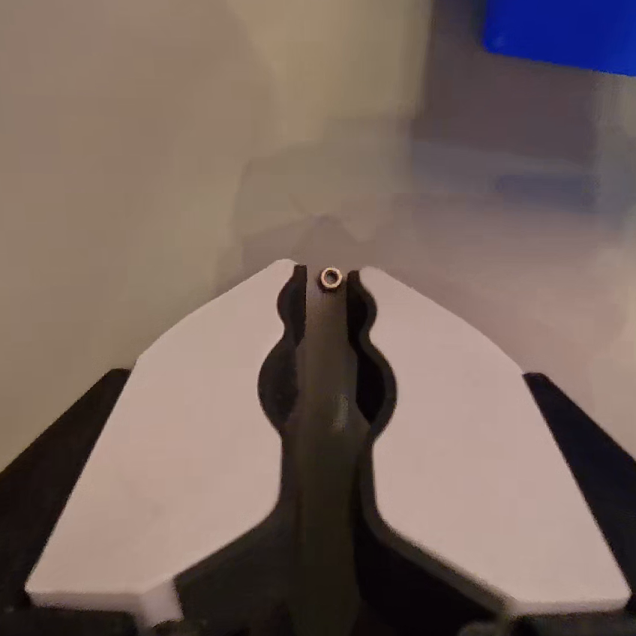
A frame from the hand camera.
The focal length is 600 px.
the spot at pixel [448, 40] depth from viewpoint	0.159 metres
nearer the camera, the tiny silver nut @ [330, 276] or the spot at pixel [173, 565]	The spot at pixel [173, 565]
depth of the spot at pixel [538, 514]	0.073 metres
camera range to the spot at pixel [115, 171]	0.153 metres
